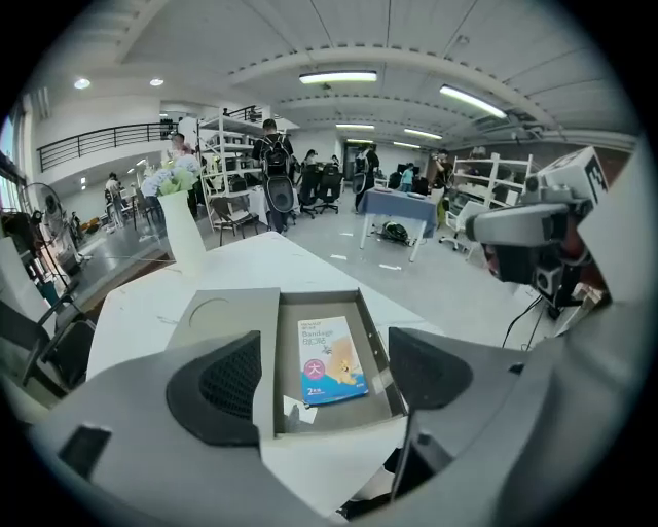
**camera distance: the spot at pixel (382, 198) less than the point at (285, 360)? Yes or no?**
No

**Looking at this photo, what's the depth of the spot at pixel (242, 241)? Give it in feet.**
About 2 feet

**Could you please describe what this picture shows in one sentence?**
A fisheye view from a gripper shows an open grey box with a colourful bandage packet inside it on a white table, with people, shelves and desks in a large indoor workspace behind.

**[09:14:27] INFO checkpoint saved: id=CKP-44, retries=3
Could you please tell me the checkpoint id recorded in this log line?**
The checkpoint id is CKP-44.

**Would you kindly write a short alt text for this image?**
A robot gripper's wide-angle view of a white table in a busy indoor workspace.

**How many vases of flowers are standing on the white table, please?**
Just one.

